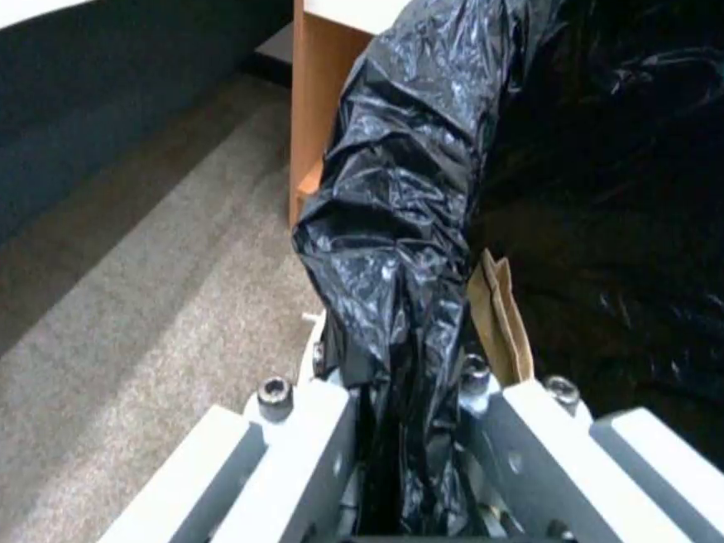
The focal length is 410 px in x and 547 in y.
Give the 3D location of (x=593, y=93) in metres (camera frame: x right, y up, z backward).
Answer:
(0.101, 0.058, -0.178)

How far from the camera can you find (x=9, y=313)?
1.726 feet

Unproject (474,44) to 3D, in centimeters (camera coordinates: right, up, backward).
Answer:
(3.6, 5.4, -13.0)

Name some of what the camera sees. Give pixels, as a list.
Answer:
- black bag liner (402, 248)

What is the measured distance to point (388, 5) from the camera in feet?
1.52

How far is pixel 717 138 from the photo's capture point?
178 millimetres

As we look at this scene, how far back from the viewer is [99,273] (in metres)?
0.59

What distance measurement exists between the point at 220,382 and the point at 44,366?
0.715 feet

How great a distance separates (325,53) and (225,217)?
272mm

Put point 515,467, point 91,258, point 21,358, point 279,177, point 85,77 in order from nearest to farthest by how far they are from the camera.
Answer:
point 515,467, point 85,77, point 21,358, point 91,258, point 279,177

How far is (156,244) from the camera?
0.64 meters

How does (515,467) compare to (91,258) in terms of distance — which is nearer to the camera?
(515,467)

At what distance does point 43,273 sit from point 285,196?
384 mm

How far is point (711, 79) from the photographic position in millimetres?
169

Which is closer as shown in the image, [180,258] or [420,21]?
[420,21]

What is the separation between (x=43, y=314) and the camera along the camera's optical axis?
1.745ft

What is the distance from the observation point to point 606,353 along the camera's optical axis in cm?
22.3

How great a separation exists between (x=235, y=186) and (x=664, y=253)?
2.231 ft
